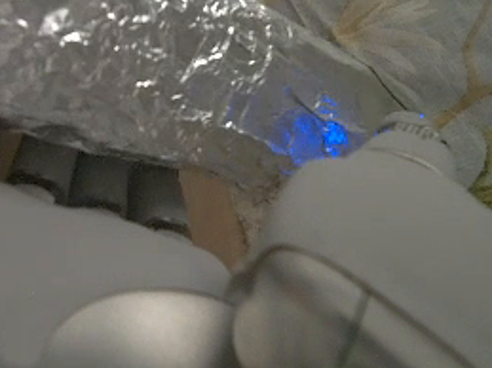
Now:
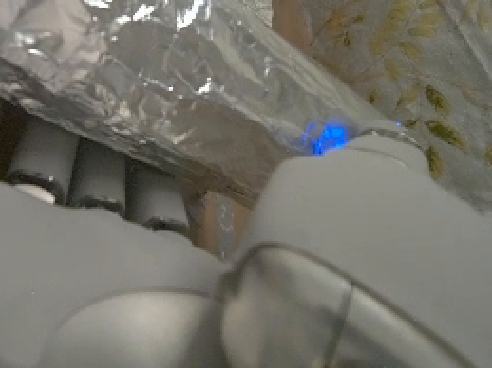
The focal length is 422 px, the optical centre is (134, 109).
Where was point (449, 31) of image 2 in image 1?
[283, 1]
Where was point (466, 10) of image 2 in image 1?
out of view
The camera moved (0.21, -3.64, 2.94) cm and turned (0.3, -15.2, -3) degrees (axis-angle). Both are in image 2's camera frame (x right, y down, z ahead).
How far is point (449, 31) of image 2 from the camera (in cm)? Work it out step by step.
Same point in image 1: (283, 1)
Lens distortion: small, but non-square pixels can throw off triangulation
Estimated depth ≈ 45.8 cm
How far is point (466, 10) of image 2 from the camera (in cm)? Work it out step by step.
Same point in image 1: out of view, so can't triangulate
Estimated depth ≈ 45.2 cm
